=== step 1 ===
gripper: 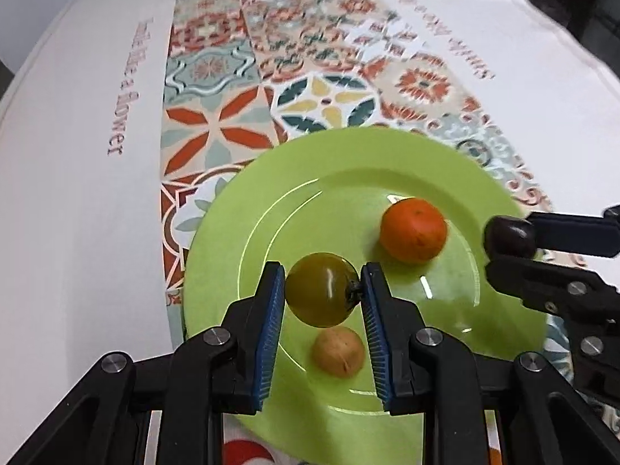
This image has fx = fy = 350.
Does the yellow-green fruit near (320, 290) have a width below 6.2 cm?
yes

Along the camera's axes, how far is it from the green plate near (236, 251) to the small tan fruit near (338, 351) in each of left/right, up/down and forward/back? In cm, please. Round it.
right 6, then down 4, then back 5

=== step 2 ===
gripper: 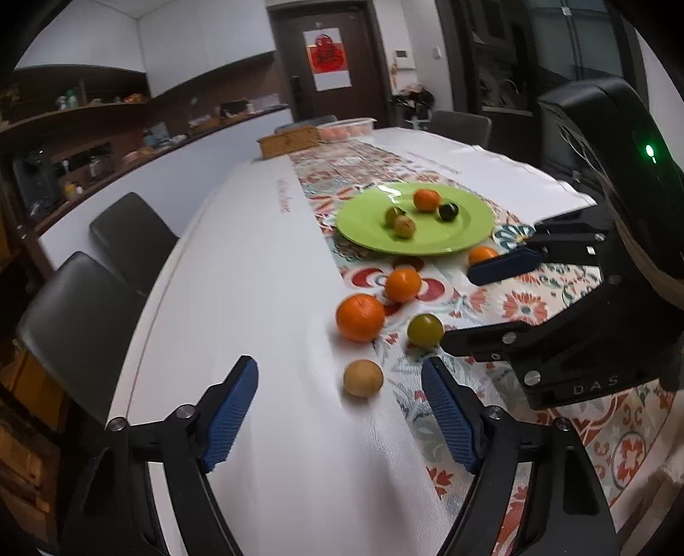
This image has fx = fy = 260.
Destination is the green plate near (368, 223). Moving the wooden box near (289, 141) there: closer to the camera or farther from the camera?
closer

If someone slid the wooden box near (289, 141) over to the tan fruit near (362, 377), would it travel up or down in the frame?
down

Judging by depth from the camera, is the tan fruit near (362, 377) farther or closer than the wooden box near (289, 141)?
closer

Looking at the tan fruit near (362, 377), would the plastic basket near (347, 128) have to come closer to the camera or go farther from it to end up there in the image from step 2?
closer

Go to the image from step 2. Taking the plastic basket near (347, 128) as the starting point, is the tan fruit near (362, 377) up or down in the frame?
down

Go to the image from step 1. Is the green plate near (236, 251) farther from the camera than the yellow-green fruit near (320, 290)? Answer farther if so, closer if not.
farther

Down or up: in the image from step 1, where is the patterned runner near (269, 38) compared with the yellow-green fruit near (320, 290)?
up

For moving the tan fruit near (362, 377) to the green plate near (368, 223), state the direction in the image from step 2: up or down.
up

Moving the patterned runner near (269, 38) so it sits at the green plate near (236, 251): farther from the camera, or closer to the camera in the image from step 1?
closer

